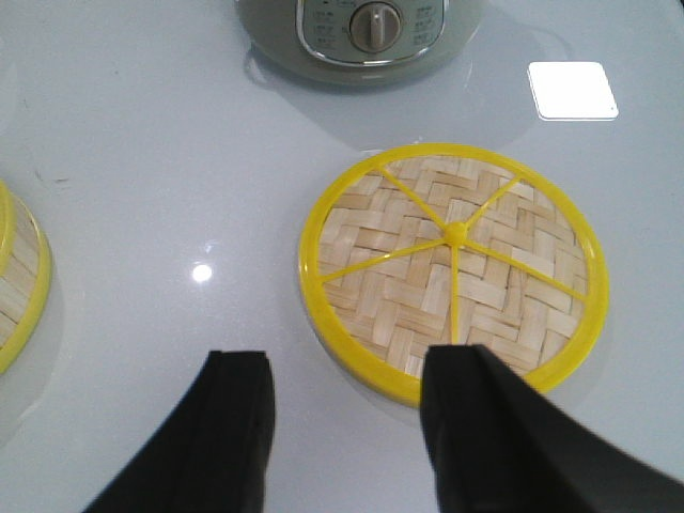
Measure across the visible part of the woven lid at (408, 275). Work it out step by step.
True size ≈ 21.9 cm
Edge pixels: (301, 287), (601, 254)
Apparent size = √((601 - 301)² + (287 - 254)²) = 302 px
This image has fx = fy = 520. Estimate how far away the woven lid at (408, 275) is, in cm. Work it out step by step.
Depth = focal length · true size / apparent size = 520 · 21.9 / 302 = 37.7 cm
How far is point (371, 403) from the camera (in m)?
0.348
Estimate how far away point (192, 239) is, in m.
0.416
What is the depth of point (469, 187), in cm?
40.5
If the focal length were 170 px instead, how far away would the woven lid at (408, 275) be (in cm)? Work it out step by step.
Depth = focal length · true size / apparent size = 170 · 21.9 / 302 = 12.3 cm
